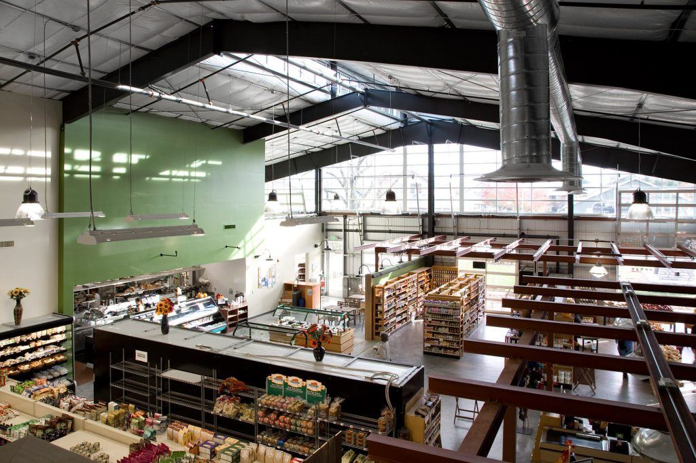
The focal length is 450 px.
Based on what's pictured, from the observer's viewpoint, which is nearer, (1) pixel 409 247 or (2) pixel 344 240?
(1) pixel 409 247

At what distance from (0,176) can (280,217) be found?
32.6 ft

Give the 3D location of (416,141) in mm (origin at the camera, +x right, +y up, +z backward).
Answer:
(2810, 3691, -18469)

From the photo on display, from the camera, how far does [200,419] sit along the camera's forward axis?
726 cm

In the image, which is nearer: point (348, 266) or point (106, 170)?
point (106, 170)

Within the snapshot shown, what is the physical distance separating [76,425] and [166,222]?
7.68 metres

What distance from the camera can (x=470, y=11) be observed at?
521cm

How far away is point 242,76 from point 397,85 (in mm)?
3890

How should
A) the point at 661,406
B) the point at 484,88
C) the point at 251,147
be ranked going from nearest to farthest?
1. the point at 661,406
2. the point at 484,88
3. the point at 251,147

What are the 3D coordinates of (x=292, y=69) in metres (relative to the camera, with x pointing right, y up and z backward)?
(-1.35, 3.95, -10.91)

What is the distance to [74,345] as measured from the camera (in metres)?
10.7

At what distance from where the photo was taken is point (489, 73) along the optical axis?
5.87m

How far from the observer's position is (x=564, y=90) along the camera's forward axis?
492 cm

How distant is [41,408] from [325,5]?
6871mm

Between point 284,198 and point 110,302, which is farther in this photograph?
point 284,198

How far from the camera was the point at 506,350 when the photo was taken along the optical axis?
8.63 feet

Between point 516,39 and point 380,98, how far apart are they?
10.1m

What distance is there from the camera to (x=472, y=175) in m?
17.7

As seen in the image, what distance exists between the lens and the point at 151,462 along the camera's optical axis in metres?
4.94

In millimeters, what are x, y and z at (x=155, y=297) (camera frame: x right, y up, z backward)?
(-5811, -1995, -13586)

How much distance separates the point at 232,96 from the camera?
39.2ft

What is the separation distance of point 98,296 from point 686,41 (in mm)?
13525

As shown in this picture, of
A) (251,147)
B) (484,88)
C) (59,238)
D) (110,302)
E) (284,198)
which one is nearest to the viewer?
(484,88)
